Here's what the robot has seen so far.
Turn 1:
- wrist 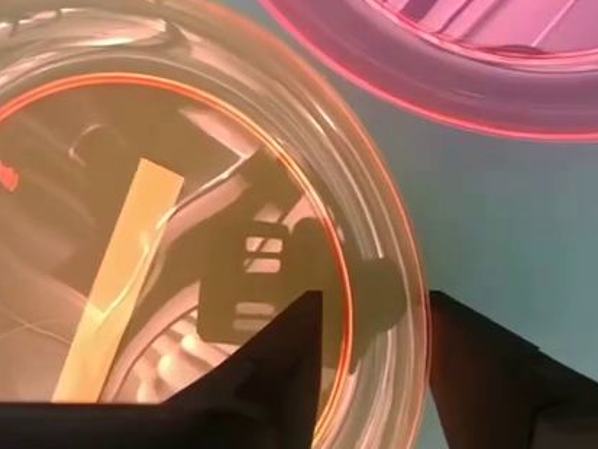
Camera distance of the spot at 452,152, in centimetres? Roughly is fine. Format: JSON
{"answer_cm": 10}

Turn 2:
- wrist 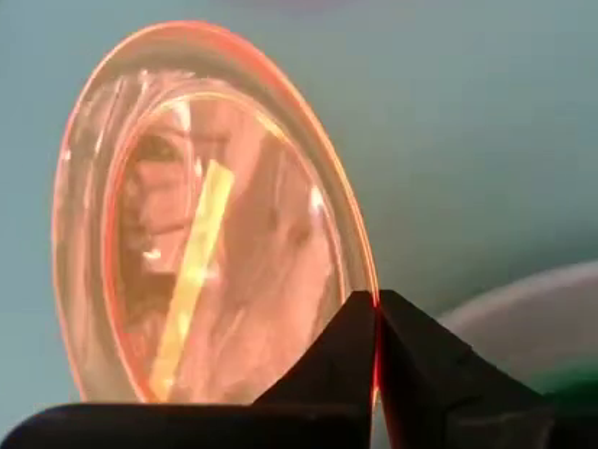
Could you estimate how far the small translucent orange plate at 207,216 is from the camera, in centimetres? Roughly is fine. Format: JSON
{"answer_cm": 17}

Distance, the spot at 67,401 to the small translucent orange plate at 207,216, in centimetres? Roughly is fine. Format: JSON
{"answer_cm": 12}

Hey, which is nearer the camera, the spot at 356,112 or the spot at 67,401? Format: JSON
{"answer": "spot at 356,112"}

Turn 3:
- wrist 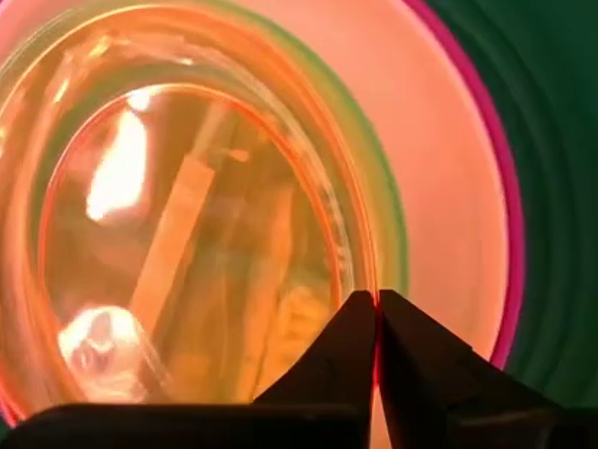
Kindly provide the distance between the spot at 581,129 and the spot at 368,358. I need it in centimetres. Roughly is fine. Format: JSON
{"answer_cm": 9}

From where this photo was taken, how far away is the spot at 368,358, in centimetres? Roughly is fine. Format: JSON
{"answer_cm": 7}

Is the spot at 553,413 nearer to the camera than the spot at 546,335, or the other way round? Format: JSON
{"answer": "spot at 553,413"}

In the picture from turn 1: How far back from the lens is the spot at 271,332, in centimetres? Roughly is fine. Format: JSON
{"answer_cm": 8}

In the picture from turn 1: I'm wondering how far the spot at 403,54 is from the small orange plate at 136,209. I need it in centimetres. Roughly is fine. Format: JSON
{"answer_cm": 7}

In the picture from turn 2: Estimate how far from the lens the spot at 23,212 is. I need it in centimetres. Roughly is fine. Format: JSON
{"answer_cm": 20}

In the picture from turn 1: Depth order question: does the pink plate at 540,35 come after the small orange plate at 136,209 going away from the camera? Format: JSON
{"answer": false}

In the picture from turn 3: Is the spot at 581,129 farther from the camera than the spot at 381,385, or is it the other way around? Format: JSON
{"answer": "spot at 581,129"}

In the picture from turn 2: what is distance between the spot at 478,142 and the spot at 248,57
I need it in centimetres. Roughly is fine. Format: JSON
{"answer_cm": 8}

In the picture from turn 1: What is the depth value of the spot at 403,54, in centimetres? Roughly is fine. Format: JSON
{"answer_cm": 10}

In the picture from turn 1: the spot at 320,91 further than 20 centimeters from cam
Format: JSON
{"answer": false}

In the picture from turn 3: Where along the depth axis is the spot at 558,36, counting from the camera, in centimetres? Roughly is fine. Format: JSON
{"answer_cm": 11}

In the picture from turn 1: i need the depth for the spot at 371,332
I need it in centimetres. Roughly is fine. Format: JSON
{"answer_cm": 11}

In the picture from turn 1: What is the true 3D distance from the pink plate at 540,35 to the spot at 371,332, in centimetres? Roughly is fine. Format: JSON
{"answer_cm": 7}

